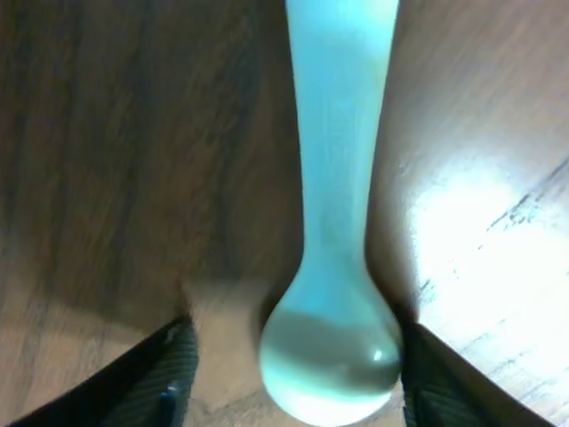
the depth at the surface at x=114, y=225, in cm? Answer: 8.4
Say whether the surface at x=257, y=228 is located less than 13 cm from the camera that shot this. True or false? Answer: True.
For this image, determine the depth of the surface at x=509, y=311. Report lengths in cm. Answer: 9.2
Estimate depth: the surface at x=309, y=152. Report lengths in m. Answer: 0.072
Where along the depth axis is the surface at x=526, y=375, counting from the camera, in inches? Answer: 4.0
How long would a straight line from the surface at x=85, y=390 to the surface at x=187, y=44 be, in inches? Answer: 2.3
